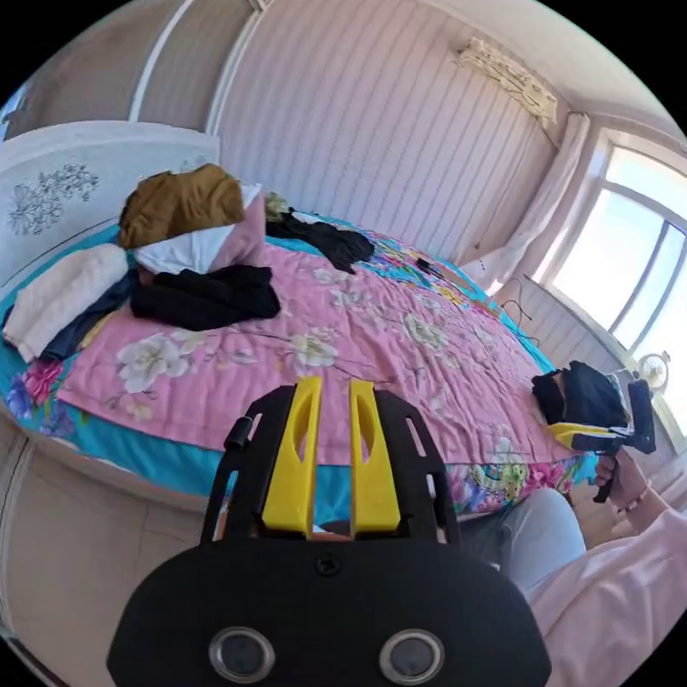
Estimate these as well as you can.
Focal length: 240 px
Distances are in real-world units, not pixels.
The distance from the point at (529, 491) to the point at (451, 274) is 1665 millimeters.
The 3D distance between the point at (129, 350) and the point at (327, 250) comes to 907 millimeters.
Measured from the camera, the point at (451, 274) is 1758 millimeters away.
